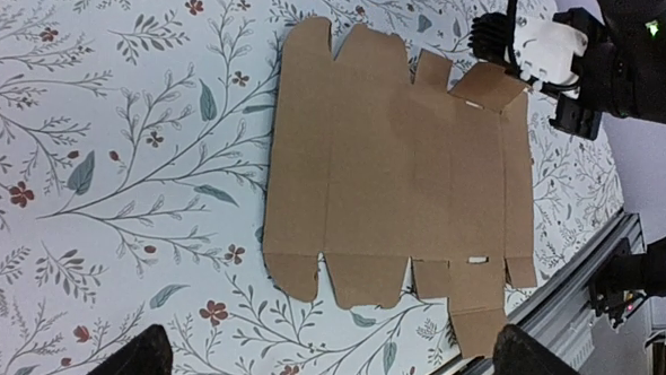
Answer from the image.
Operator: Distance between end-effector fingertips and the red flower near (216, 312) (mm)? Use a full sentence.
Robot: The Euclidean distance from the gripper fingertips to the red flower near (216, 312) is 191 mm.
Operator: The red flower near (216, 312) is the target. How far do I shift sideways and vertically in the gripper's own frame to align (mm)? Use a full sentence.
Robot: To line the gripper up with the red flower near (216, 312) in its own frame, it should move 84 mm left and 122 mm down.
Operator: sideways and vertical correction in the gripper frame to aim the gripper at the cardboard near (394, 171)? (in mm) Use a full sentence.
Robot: The in-plane displacement from the gripper axis to the cardboard near (394, 171) amounts to 57 mm right and 76 mm down.
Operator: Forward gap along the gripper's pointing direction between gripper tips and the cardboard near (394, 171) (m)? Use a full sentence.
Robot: Moving straight along its axis, the tool tip reaches the level of the cardboard near (394, 171) after 0.254 m.
